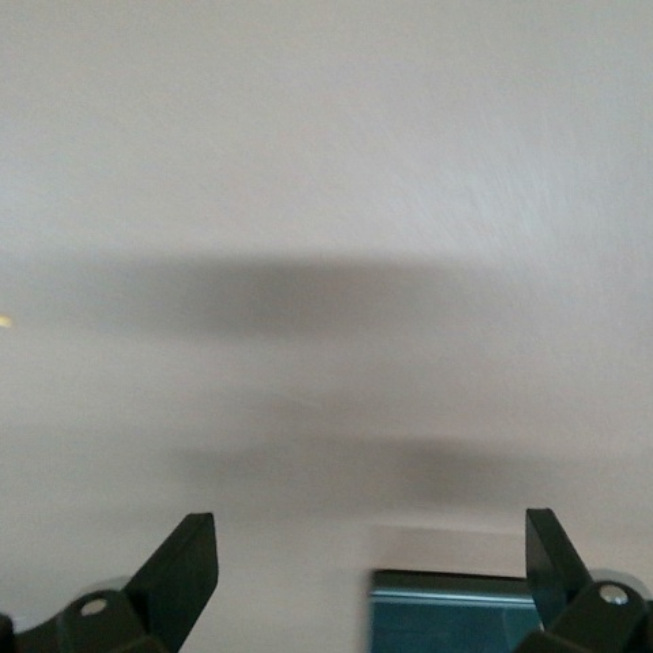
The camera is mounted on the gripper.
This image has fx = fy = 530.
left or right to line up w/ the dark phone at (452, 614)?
Right, judging by the image.
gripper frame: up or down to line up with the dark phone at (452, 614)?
Move the gripper down.
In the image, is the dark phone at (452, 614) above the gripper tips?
No.
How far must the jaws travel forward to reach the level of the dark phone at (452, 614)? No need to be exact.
That'd be 4 centimetres.
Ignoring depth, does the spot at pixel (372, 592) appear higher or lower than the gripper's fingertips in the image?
The spot at pixel (372, 592) is lower in the image.
